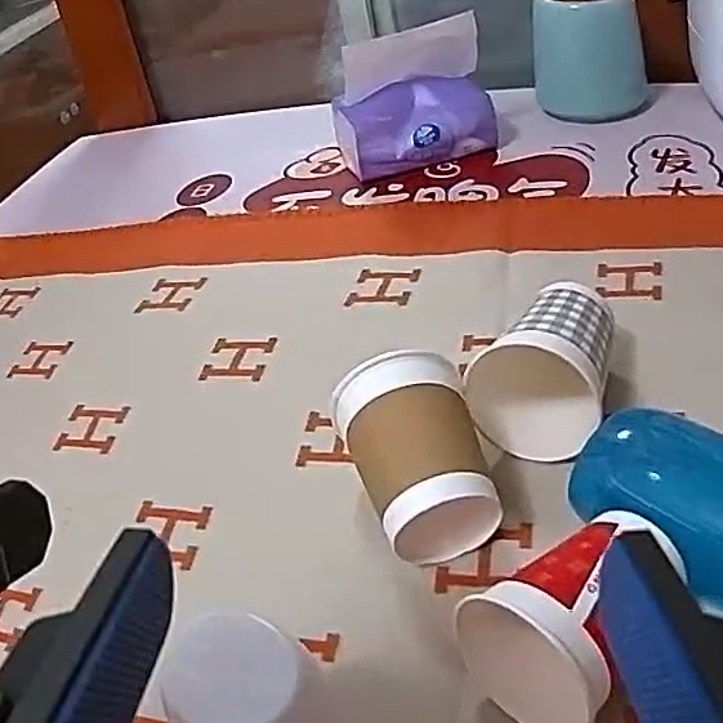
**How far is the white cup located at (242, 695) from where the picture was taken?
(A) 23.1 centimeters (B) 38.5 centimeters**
A

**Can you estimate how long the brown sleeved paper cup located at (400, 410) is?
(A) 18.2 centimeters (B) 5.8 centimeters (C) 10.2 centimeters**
C

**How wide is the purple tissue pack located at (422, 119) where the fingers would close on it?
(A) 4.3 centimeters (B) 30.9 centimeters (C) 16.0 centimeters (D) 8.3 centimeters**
D

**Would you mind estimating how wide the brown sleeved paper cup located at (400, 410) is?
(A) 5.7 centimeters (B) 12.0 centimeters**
A

